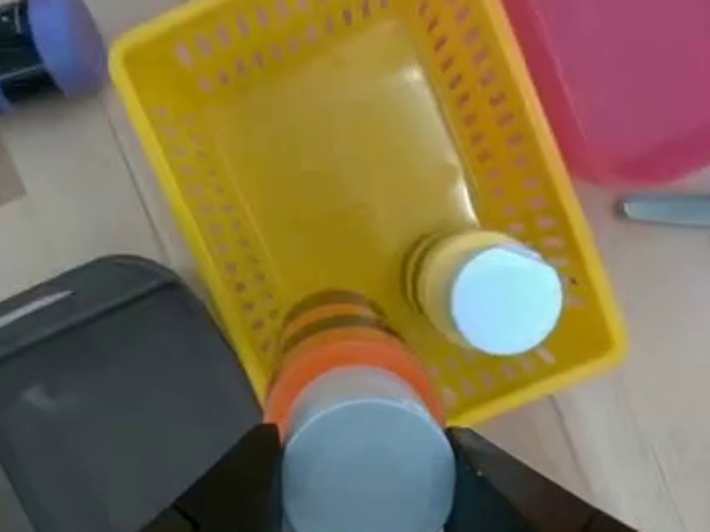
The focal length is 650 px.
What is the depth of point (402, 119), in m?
0.248
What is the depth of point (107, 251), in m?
0.265
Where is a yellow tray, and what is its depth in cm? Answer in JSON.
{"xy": [329, 97], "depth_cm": 24.9}
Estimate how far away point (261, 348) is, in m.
0.218
